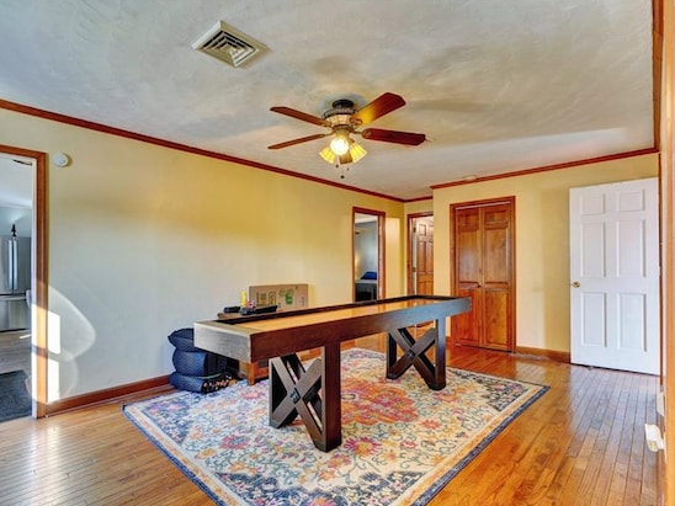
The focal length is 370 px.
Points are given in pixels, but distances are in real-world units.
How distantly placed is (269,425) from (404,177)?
3.70m

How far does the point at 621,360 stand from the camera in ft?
13.1

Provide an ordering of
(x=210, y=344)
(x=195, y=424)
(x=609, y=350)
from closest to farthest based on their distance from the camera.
(x=210, y=344) < (x=195, y=424) < (x=609, y=350)

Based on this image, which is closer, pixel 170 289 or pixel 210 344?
pixel 210 344

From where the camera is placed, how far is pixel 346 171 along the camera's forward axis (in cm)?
481

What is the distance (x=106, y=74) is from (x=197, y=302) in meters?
2.23

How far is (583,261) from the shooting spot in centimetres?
424

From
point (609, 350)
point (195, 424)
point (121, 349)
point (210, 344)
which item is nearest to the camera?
point (210, 344)

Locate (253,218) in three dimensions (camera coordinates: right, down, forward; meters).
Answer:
(-1.01, -0.41, 4.32)

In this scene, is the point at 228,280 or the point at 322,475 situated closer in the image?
the point at 322,475

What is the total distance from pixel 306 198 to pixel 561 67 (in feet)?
10.9

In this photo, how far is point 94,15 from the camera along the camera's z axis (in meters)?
1.75

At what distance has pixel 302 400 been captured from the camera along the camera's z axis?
2.47 metres

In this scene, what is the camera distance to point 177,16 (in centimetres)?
176

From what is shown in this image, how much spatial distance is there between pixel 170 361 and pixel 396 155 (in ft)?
10.5

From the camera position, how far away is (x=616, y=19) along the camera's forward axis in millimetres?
1840

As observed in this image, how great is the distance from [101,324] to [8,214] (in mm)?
5827

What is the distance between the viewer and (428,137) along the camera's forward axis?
11.5 feet

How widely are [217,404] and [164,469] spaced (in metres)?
0.93

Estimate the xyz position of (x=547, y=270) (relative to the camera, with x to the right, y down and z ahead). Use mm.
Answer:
(2621, 218, 4676)

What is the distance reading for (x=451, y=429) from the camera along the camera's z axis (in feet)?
8.68

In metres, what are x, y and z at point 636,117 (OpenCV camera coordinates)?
(2.44, -1.11, 3.09)

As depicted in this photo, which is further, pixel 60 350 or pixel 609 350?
pixel 609 350
